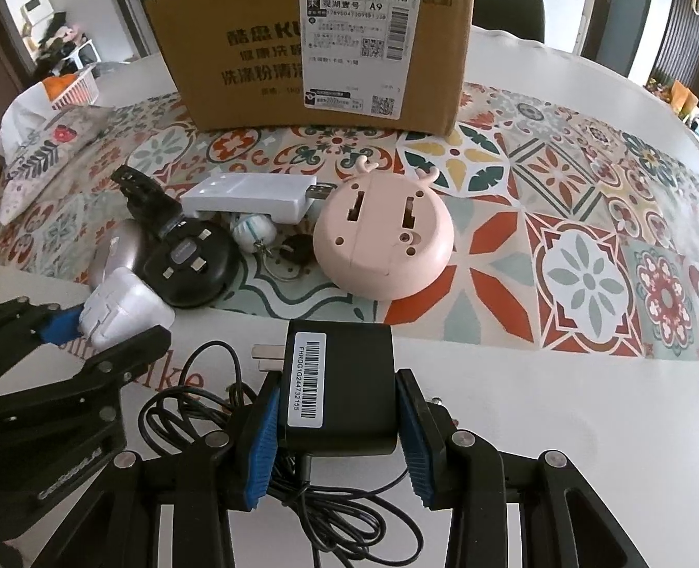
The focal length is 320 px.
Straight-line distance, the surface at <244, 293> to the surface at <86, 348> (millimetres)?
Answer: 131 millimetres
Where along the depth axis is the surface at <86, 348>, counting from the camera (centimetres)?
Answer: 16.5 centimetres
